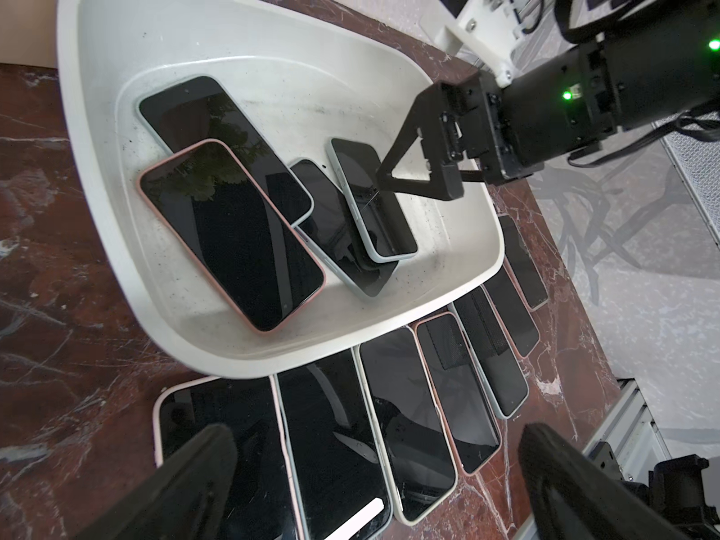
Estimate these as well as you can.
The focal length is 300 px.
Q: How much farther than the surface at (35, 309) is the surface at (240, 126) from the camera?
A: 8.5 cm.
Q: Quick one: the topmost phone near (373, 205) nearer the lens than the pink-cased phone near (231, 233)? (yes/no)
A: No.
Q: How much is the distance from the surface at (551, 376) to the topmost phone near (373, 205)?
A: 36.1 cm.
